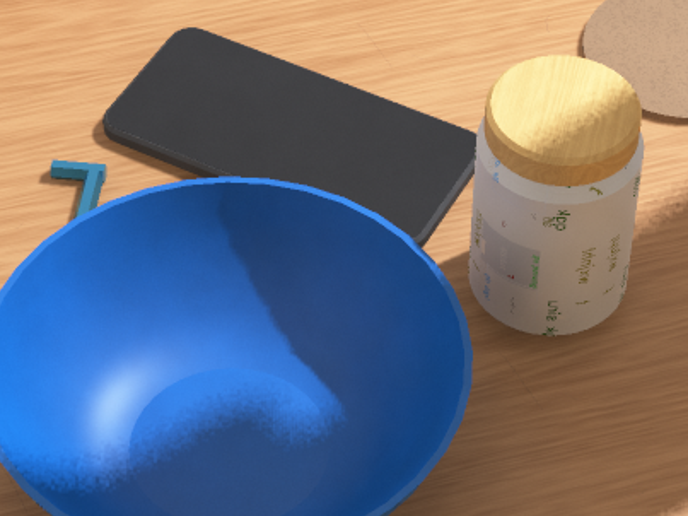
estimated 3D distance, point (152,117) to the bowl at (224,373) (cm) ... 14.1
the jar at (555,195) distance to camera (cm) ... 89.4
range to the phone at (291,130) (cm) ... 102.3
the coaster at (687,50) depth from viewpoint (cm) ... 106.2
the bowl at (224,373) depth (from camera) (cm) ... 94.0
